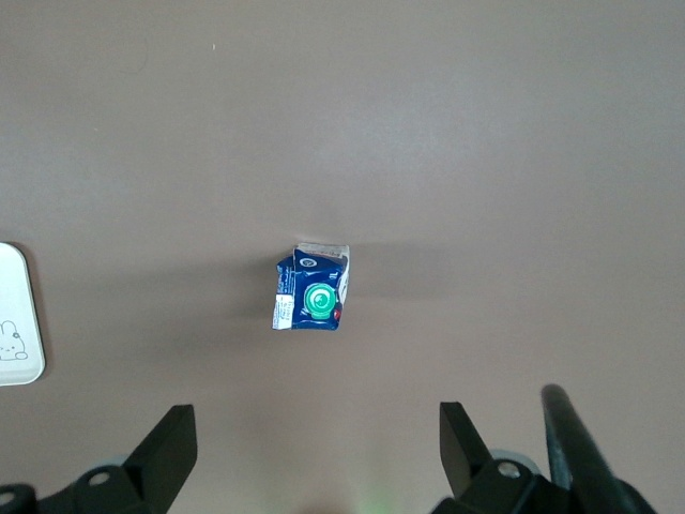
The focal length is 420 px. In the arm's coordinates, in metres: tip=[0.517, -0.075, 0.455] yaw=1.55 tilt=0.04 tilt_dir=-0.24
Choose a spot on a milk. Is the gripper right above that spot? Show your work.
Milk: pixel (311, 289)
Going straight down, the gripper lands at: (334, 276)
Offset right in the picture ≈ -0.023 m
Offset up in the picture ≈ -0.012 m
Picture right, in the arm's axes = (cos(yaw), sin(yaw)) = (cos(1.55), sin(1.55)) = (0.021, 1.000)
Picture up, in the arm's axes = (-sin(yaw), cos(yaw)) = (-1.000, 0.021)
Move = offset right × picture right + offset up × picture up = -0.023 × (0.021, 1.000) + (-0.012) × (-1.000, 0.021) = (0.012, -0.023) m
Target = tip + move = (0.517, -0.075) + (0.012, -0.023) = (0.529, -0.098) m
Length of the move = √(0.012² + (-0.023)²) = 0.026 m
Lined up (within 0.02 m)? 0.026 ≥ 0.02, so no
